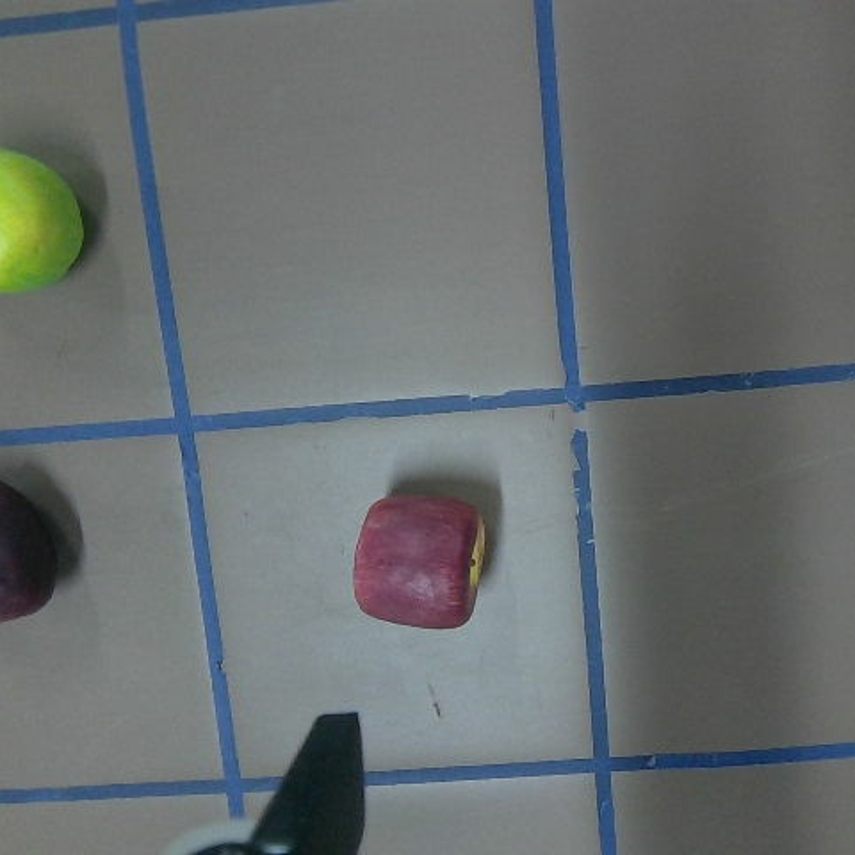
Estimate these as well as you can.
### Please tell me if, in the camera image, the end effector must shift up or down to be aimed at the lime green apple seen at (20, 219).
up

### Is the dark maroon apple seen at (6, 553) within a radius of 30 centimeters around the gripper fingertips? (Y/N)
N

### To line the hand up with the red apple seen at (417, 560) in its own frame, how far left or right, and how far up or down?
8.3 centimeters to the left and 4.4 centimeters down

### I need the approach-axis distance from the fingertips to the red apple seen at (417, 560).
28.0 centimeters

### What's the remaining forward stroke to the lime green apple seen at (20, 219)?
28.9 centimeters

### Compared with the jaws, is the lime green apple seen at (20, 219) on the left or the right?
left

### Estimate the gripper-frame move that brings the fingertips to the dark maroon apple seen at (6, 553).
32.3 centimeters to the left, 4.8 centimeters down and 30.5 centimeters forward

